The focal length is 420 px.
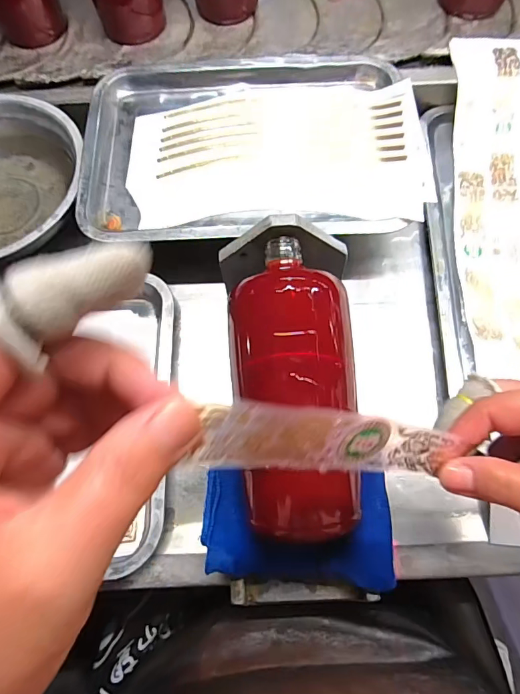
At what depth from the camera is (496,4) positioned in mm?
482

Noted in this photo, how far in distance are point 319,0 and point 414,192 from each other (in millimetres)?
330

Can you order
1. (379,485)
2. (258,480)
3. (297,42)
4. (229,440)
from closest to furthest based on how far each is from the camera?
(229,440)
(258,480)
(379,485)
(297,42)

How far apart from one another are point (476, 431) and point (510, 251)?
10.93 inches

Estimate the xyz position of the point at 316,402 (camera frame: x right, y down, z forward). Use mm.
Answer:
(35, 34, 258)

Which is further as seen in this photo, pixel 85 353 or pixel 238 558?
pixel 238 558

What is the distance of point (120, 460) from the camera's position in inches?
4.49

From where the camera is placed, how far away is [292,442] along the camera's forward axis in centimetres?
16.1

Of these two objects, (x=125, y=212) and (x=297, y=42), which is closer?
(x=125, y=212)

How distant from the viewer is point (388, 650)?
0.308 m

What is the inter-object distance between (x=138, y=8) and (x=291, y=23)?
178 millimetres

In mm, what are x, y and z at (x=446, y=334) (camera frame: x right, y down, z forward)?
(166, -11, 371)

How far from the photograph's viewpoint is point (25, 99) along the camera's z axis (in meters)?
0.435

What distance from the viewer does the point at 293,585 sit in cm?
30.4

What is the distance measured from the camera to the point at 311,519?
10.24 inches

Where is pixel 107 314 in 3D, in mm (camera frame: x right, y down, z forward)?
(-145, -31, 394)

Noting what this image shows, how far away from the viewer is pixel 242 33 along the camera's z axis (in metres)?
0.500

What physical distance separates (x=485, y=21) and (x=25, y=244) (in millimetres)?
566

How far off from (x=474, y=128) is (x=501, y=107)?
0.111 ft

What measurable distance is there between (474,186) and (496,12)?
242mm

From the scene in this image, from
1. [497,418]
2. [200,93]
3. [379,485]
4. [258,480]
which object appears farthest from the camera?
[200,93]

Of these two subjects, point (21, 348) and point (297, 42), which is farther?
point (297, 42)

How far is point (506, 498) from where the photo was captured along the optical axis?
7.75 inches
